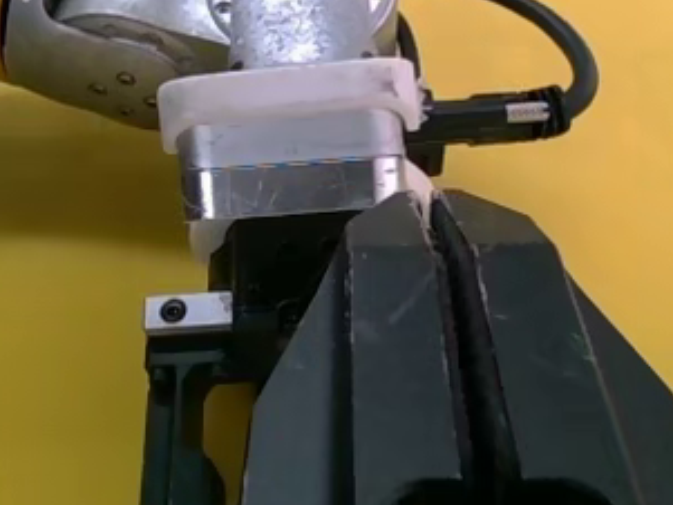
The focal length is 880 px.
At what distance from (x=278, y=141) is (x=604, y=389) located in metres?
0.127

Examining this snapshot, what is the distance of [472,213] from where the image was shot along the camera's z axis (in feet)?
0.287

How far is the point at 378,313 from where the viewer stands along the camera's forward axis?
2.77 inches

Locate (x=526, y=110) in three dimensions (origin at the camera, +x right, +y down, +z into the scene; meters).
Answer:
(0.052, -0.039, 0.234)

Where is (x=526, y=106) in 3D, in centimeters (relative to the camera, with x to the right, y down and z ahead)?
(5.2, -4.0, 23.5)

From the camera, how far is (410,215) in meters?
0.086

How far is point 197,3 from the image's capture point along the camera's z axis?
0.227 meters

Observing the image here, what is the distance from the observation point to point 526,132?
0.240m

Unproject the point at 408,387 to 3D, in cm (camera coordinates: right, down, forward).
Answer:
(0.5, 1.0, 6.4)

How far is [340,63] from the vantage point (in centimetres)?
18.7

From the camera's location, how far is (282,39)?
211 millimetres

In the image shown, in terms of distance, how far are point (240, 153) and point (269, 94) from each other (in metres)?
0.014

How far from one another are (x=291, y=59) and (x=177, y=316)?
0.066 metres

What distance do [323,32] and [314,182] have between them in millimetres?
48

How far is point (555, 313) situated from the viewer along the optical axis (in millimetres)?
71

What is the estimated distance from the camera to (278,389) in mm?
68

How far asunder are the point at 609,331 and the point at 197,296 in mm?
138
